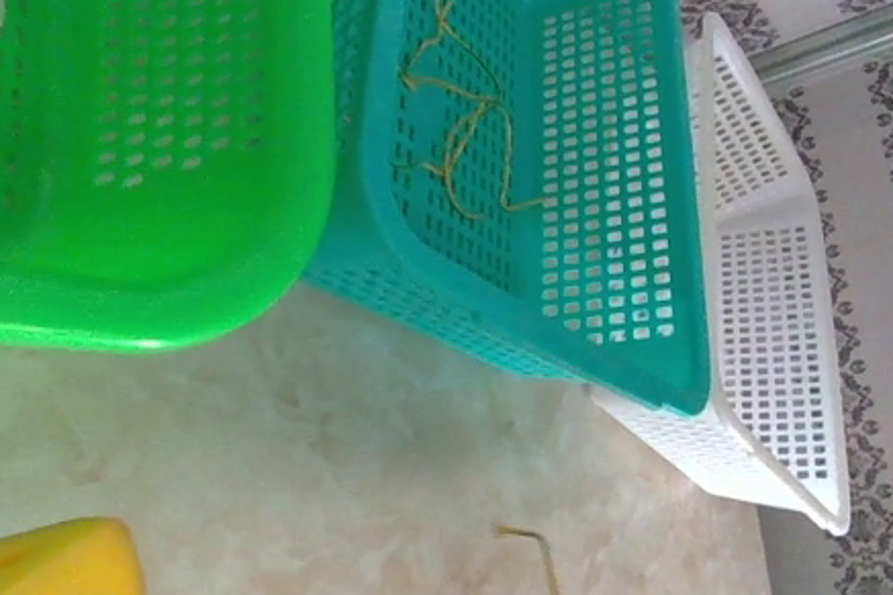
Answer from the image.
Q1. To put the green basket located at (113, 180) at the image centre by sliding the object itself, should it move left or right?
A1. Right.

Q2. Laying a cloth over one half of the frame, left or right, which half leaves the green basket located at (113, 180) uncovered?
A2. Right.

